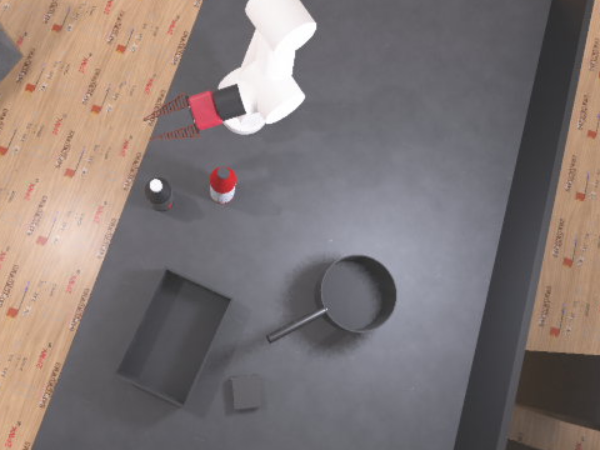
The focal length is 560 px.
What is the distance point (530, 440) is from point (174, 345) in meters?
1.661

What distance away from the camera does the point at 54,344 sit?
2172 mm

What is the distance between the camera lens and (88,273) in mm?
2243

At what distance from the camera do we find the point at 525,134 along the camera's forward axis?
1.723 meters

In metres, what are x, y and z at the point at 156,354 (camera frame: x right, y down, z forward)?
(-0.385, 0.345, 1.462)

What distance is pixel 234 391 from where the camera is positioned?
1458 millimetres

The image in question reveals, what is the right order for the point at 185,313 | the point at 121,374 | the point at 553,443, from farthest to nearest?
the point at 553,443 → the point at 185,313 → the point at 121,374

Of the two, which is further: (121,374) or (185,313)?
(185,313)

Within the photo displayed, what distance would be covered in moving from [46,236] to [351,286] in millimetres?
1384

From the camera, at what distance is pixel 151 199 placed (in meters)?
1.416

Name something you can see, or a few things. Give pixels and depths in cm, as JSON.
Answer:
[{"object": "pot", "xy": [350, 296], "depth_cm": 157.0}, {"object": "bottle", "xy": [159, 194], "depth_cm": 140.4}]

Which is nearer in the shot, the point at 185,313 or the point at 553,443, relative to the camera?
the point at 185,313

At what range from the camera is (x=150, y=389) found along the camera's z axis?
4.526 ft

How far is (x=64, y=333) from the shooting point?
218.6 centimetres

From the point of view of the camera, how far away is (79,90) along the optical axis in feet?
7.800

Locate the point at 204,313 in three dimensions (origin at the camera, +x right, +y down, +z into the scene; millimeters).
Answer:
(-263, 240, 1501)

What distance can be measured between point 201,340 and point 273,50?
77.7cm

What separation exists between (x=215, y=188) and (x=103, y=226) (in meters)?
1.070
